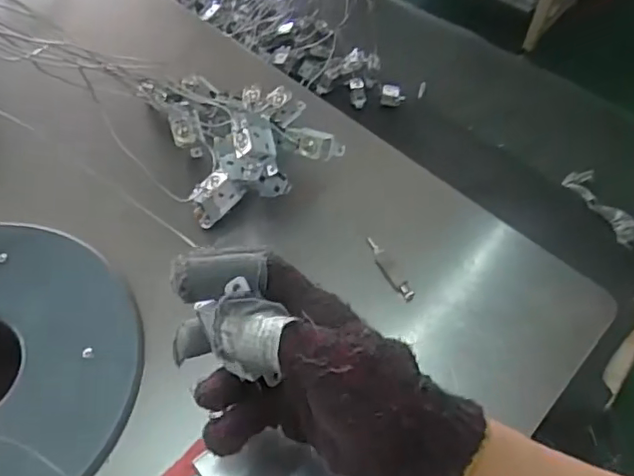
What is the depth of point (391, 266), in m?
0.597
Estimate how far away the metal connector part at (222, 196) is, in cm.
62.2
